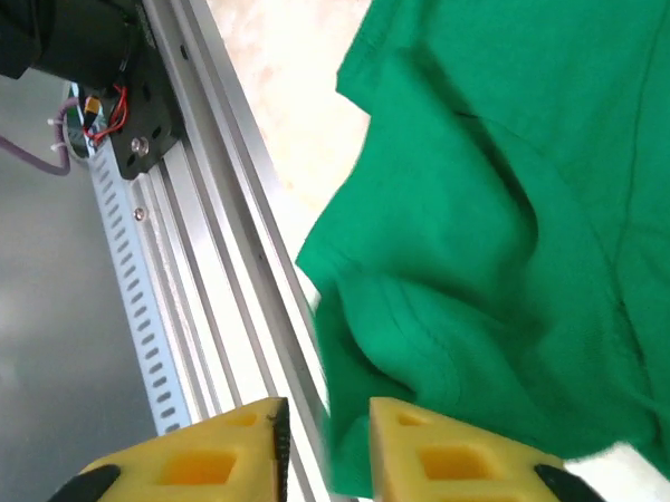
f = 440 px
> Please tell me the depth of the metal rail at (x=221, y=192) as seen from the camera. In millimetres, please.
275
> Which is farther from the spot the photo was taken from, the spot at pixel (x=403, y=3) or the spot at pixel (x=66, y=363)?
spot at pixel (x=66, y=363)
> The spot at pixel (x=236, y=241) vs the spot at pixel (x=537, y=214): is the first one nearer the camera? Answer yes or no.
no
> Guess how far the spot at pixel (x=439, y=346) is from the lens. In millimetres, please.
169
> please estimate depth for the spot at pixel (x=178, y=119)
In millimetres, please.
299
> Depth of the spot at pixel (x=250, y=204) from the viewer (millimetres)?
263
